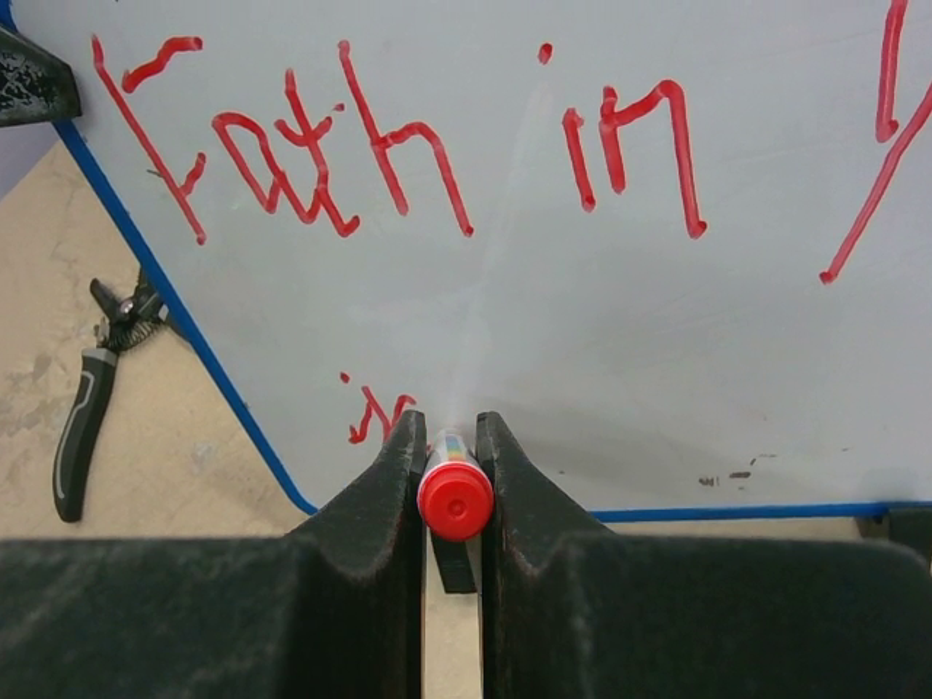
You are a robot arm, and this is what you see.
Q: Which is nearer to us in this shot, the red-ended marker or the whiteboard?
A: The red-ended marker
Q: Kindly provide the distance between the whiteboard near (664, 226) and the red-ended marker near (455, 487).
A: About 0.095 m
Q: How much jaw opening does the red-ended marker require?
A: About 0.011 m
